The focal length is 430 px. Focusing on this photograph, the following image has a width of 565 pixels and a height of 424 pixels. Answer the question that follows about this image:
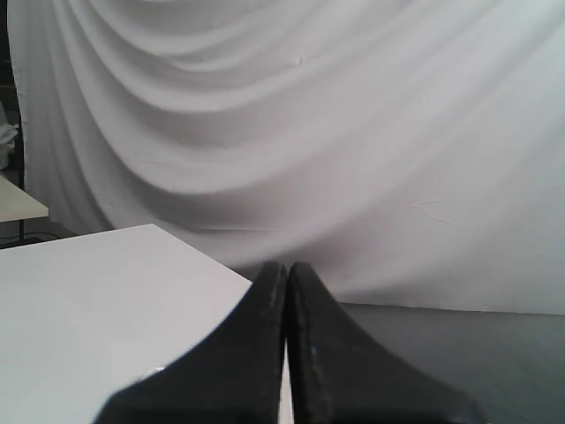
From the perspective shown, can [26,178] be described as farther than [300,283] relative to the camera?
Yes

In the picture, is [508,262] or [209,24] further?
[209,24]

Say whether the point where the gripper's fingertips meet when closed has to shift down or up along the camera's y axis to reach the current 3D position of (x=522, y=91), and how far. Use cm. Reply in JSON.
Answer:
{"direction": "up", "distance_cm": 21.1}

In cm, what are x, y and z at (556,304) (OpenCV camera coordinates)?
(48.9, 19.5, 78.0)

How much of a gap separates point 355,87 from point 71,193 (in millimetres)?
1164

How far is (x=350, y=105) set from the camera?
92.9 cm

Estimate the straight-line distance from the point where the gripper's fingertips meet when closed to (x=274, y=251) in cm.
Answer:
100.9

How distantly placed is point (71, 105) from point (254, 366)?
62.85 inches

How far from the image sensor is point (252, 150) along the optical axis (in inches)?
43.19

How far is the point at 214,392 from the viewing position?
5.6 cm

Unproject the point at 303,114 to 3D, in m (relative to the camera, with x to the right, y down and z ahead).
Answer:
(0.050, -0.184, 0.995)

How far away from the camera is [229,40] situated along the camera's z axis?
3.477 ft

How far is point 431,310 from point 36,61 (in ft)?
4.986

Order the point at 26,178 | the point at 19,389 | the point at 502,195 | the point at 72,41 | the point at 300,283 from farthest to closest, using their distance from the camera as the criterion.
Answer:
the point at 26,178, the point at 72,41, the point at 502,195, the point at 19,389, the point at 300,283

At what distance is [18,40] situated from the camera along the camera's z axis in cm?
160.5

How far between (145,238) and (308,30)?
0.637 metres

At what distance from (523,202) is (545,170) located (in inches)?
2.65

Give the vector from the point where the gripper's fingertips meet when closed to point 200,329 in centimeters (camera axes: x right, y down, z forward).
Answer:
(-14.5, 20.6, 65.6)

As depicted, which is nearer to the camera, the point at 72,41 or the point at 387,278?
the point at 387,278

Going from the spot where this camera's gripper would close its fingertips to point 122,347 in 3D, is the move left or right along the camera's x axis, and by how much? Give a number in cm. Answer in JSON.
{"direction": "left", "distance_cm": 25.7}

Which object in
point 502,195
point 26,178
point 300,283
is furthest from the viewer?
point 26,178

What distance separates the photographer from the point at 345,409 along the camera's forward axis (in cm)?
5.2

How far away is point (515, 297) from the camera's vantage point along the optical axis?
0.820 m

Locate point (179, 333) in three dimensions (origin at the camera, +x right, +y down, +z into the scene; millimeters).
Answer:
(-177, 241, 759)

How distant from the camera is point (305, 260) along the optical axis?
1078 millimetres

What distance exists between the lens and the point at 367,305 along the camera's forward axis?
1.013 metres

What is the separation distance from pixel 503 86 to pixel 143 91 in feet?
3.041
